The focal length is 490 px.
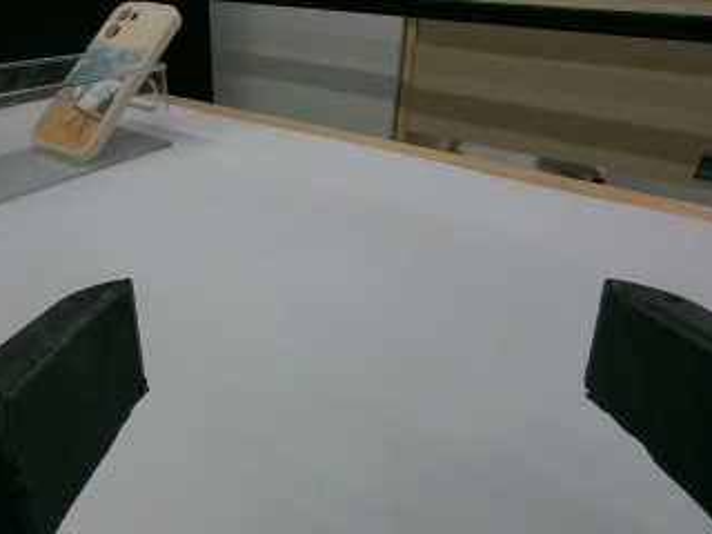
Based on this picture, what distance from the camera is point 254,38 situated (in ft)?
5.336

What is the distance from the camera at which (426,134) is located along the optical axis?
5.189 ft

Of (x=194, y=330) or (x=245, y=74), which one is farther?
(x=245, y=74)

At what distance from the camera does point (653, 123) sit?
4.167 ft

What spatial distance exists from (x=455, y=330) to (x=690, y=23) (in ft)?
3.115

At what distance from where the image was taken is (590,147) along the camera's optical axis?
136.5 centimetres

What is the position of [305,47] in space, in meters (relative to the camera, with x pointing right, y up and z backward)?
(-0.164, 0.711, -1.556)

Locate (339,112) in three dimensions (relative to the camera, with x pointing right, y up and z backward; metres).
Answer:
(-0.058, 0.513, -1.605)

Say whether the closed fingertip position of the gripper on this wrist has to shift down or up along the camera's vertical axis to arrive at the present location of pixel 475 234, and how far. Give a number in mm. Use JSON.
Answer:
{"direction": "up", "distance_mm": 28}

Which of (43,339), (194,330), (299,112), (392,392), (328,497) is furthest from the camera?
(299,112)

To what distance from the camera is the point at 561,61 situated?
128.8 centimetres

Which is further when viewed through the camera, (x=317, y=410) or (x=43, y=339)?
(x=317, y=410)

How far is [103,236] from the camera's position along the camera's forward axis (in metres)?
0.301

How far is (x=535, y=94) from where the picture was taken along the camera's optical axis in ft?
4.451

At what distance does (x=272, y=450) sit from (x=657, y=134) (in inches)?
55.62

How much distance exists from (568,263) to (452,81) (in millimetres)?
1255

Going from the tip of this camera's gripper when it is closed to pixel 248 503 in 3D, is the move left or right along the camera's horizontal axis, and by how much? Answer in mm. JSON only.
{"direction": "left", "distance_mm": 37}

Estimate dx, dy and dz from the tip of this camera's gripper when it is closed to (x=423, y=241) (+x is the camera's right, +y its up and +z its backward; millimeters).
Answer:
(44, 23, -212)

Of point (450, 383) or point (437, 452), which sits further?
point (450, 383)

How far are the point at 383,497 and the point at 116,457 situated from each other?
0.322 ft

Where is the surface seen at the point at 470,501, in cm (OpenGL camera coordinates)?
(4.0, -8.2, -17.2)

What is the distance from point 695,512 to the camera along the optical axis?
0.176 metres

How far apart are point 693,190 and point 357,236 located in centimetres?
132.2

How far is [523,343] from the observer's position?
0.246 metres

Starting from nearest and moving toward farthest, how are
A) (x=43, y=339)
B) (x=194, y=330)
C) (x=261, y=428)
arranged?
(x=43, y=339) < (x=261, y=428) < (x=194, y=330)

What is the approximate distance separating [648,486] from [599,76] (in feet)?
4.354

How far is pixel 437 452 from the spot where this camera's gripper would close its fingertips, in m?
0.103
